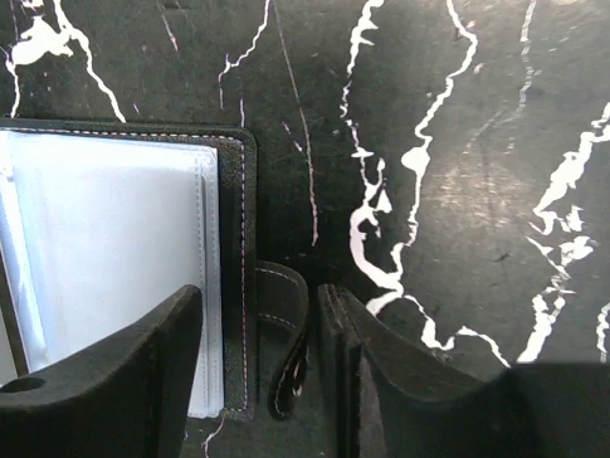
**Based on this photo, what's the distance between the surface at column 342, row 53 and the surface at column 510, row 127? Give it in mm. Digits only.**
49

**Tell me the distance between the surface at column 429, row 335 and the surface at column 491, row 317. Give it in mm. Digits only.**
20

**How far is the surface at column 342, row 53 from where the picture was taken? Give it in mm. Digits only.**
132

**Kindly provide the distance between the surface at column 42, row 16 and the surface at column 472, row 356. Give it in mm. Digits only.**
165

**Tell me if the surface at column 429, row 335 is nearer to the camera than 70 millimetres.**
no

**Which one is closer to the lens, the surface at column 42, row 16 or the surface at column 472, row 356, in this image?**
surface at column 42, row 16

